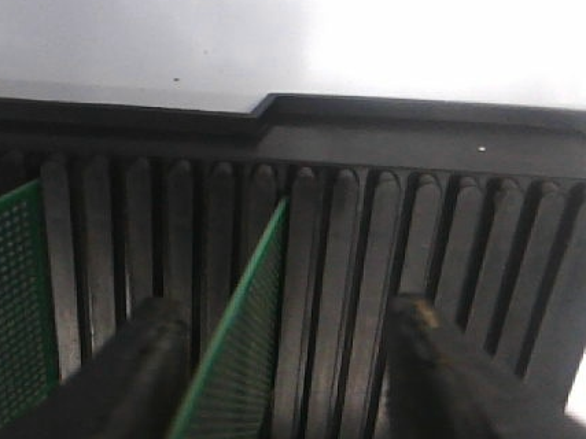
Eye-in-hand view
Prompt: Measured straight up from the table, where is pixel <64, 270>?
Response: 1.3 inches

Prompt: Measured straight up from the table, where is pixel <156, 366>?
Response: 3.9 inches

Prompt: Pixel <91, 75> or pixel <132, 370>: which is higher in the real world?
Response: pixel <132, 370>

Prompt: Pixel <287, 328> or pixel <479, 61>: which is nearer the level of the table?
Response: pixel <479, 61>

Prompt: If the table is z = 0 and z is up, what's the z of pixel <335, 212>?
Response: 1.4 inches

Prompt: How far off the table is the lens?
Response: 7.0 inches

